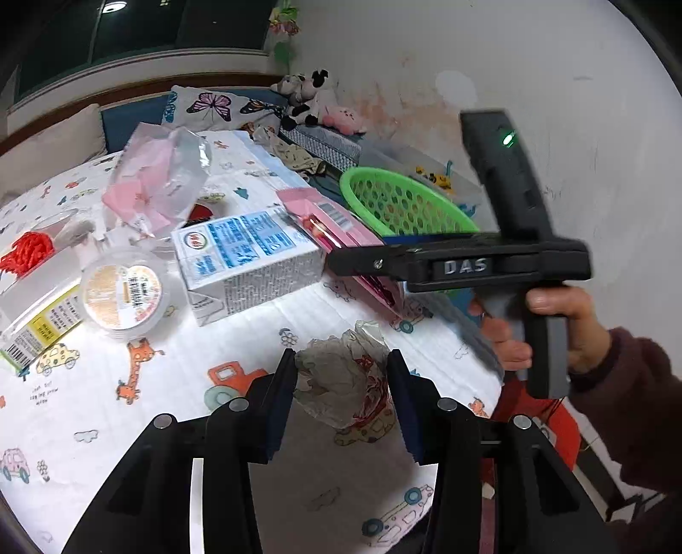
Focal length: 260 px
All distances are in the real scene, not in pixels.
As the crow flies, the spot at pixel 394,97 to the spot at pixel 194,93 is 89 cm.
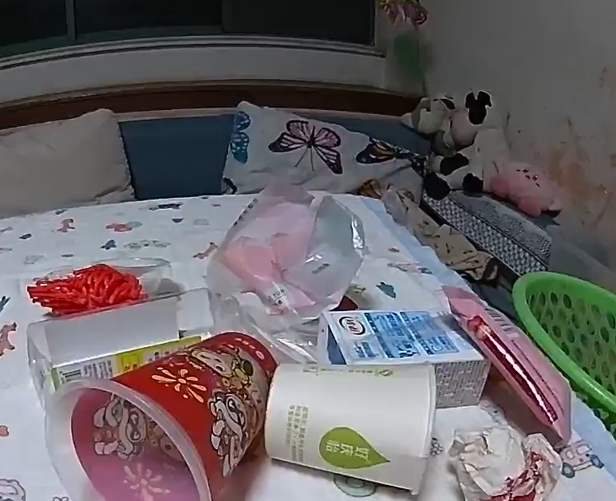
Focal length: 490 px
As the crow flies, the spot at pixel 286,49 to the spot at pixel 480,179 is 112 cm.
